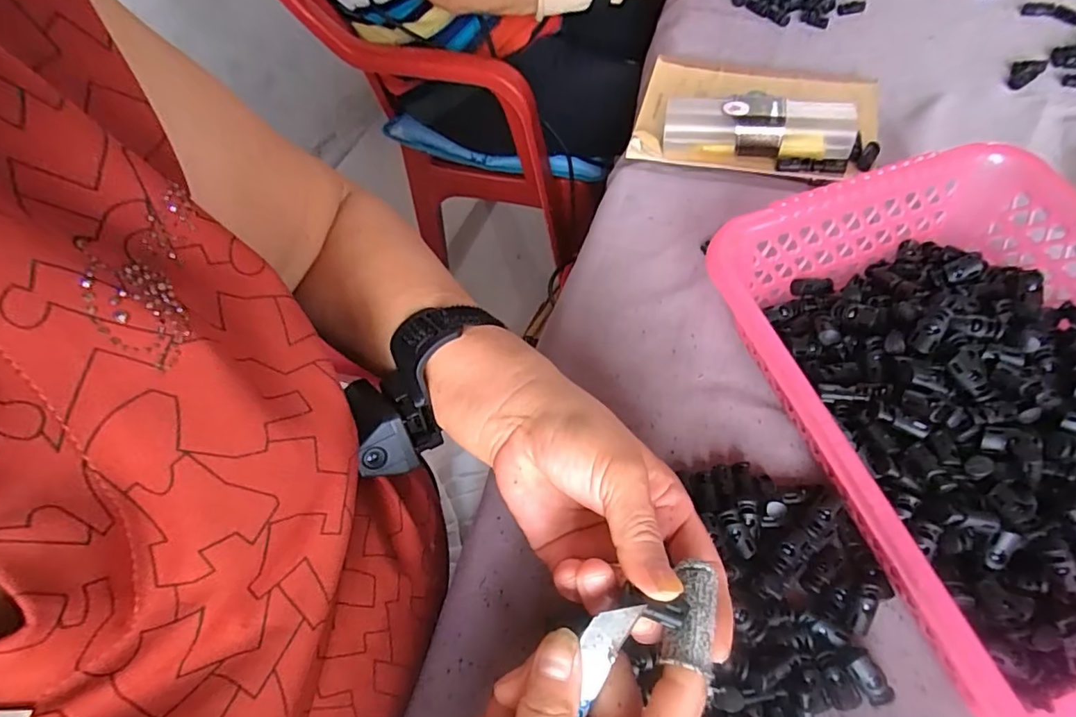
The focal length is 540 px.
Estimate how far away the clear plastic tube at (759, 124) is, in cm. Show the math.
Edge pixels: (664, 120), (858, 131)
True size ≈ 16.4 cm
Apparent size = √((858 - 664)² + (131 - 120)²) = 194 px
Distance from the camera = focal length · true size / apparent size = 540 · 16.4 / 194 = 45.6 cm
